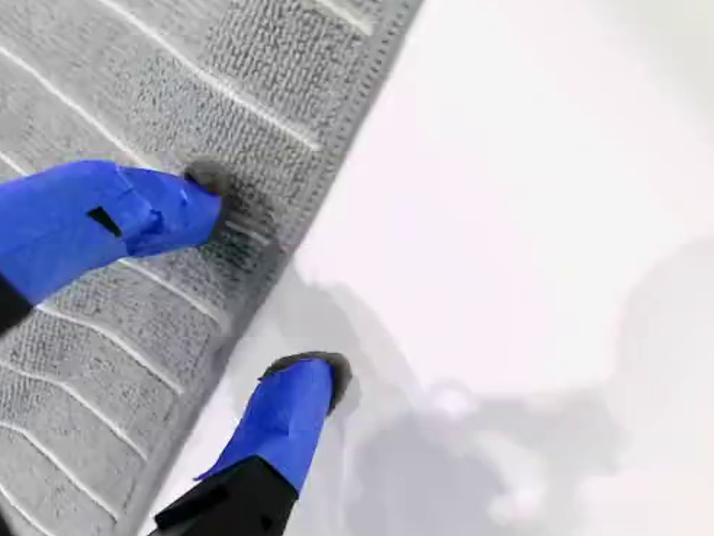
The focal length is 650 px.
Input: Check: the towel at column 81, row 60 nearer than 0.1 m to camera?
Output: No
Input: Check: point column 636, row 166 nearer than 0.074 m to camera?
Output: No
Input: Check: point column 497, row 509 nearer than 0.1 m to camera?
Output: No
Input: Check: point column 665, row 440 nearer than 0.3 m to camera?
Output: Yes
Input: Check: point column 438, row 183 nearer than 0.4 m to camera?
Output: Yes
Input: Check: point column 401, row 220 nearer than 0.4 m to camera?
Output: Yes
